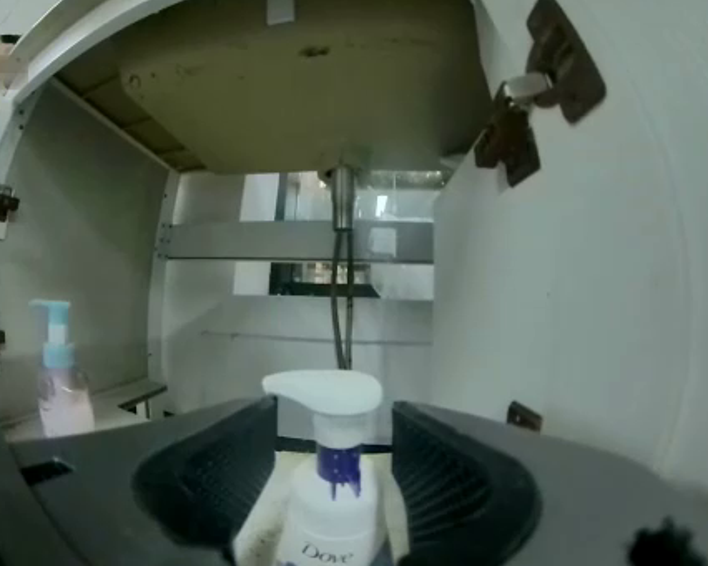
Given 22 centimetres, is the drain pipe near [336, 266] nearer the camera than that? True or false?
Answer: False
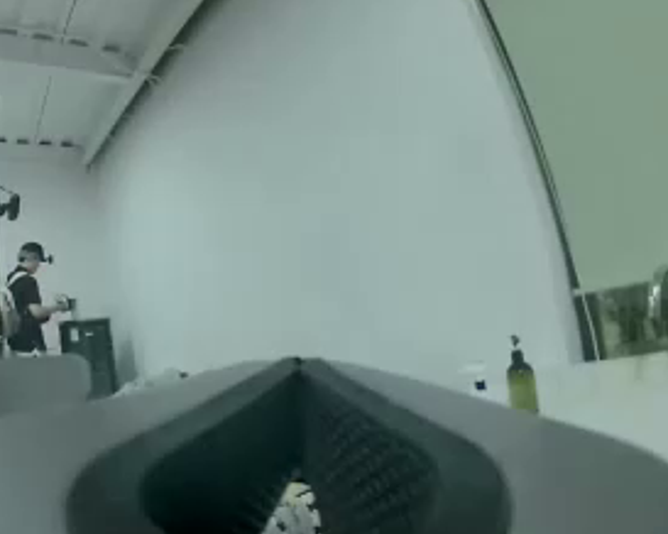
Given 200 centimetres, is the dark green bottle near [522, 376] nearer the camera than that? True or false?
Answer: True
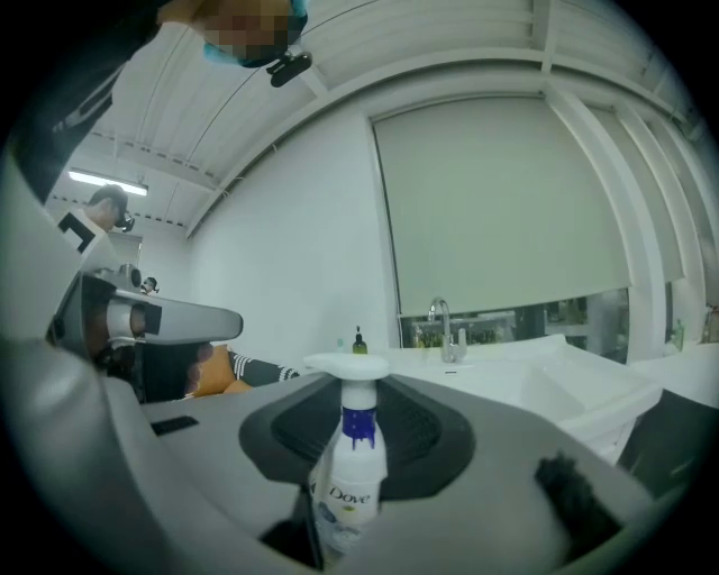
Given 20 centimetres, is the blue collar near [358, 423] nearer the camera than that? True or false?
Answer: True
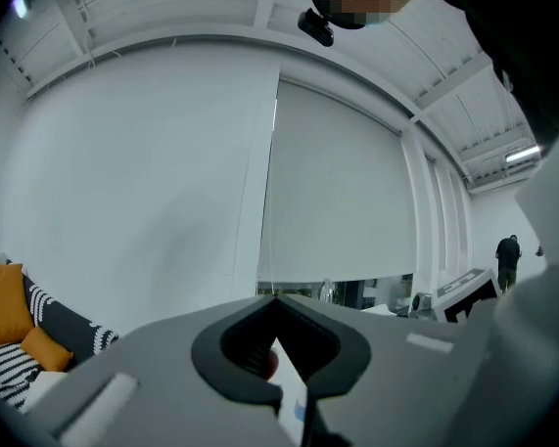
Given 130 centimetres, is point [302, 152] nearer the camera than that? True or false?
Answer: True
